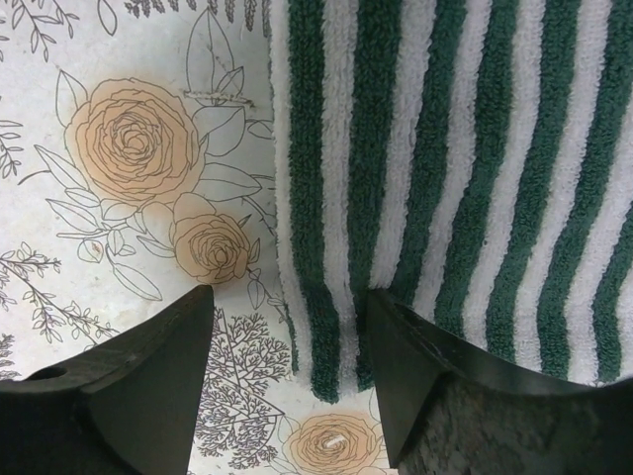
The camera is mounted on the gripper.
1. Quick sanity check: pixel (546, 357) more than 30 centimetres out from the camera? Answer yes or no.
No.
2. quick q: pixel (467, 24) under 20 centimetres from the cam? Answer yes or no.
Yes.
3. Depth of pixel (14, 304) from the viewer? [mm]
Relative to the camera, pixel (14, 304) sits at a depth of 148 millimetres.
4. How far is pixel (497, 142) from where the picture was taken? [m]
Pixel (497, 142) is at a depth of 0.119 metres.
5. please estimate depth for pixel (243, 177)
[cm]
The camera sees pixel (243, 177) at a depth of 13.6 centimetres.
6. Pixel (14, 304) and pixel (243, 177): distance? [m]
The actual distance between pixel (14, 304) and pixel (243, 177) is close to 0.097 metres.
